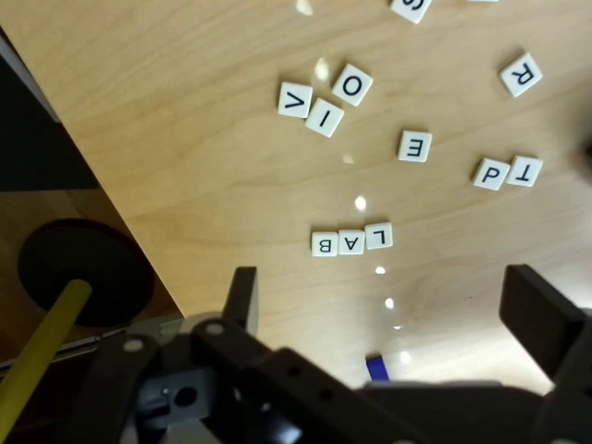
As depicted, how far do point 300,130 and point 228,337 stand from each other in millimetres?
194

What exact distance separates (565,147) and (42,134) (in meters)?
1.119

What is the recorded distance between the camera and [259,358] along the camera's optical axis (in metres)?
0.097

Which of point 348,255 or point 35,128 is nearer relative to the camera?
point 348,255

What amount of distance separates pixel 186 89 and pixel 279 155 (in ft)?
0.226

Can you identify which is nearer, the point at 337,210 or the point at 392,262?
the point at 337,210

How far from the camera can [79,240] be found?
45.94 inches

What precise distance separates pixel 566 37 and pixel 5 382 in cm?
118.2

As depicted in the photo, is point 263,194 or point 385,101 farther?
point 263,194

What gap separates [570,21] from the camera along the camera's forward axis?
25.7 cm

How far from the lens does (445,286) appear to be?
1.145 ft

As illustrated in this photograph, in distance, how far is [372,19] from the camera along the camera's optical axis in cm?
25.4

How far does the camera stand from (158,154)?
0.291m

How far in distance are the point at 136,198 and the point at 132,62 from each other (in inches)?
3.49

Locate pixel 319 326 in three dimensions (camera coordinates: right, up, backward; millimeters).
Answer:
(19, -85, -369)

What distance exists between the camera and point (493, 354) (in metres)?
0.385

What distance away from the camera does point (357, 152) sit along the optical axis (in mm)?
293

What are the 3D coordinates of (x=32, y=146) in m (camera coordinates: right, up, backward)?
(-0.634, 0.182, -1.101)

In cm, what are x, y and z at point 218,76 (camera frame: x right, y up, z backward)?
(-4.5, 8.5, -26.7)

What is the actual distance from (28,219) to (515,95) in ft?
4.176

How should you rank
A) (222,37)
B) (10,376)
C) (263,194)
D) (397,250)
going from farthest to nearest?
(10,376) > (397,250) > (263,194) > (222,37)

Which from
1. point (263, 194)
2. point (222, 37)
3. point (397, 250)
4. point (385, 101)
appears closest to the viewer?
point (222, 37)

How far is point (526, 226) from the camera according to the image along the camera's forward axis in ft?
1.063
